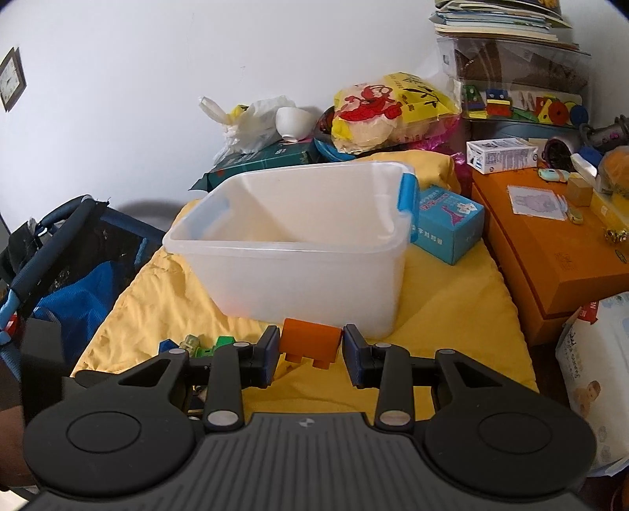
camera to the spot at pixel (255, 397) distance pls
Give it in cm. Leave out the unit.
28.3
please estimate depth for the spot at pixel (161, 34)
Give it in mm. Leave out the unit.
577
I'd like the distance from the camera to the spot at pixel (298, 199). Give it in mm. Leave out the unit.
417
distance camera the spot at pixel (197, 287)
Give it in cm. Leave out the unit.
45.1
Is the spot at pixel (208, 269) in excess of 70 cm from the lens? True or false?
false
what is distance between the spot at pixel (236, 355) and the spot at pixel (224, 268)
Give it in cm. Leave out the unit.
23.5
